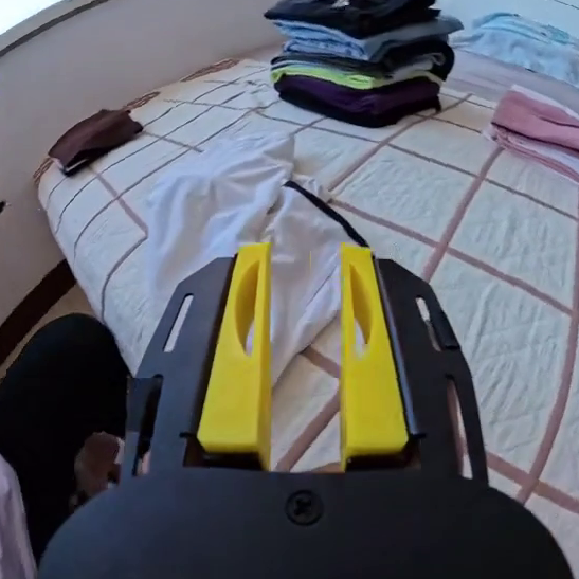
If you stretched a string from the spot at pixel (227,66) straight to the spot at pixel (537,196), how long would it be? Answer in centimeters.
~135.2 cm

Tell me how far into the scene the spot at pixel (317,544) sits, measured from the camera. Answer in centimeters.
~4.0 cm

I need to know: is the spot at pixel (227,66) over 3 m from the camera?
No

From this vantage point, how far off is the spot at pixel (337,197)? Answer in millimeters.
~432 mm

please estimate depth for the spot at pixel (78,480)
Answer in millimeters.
~474 mm

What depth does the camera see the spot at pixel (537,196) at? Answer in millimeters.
~375 mm

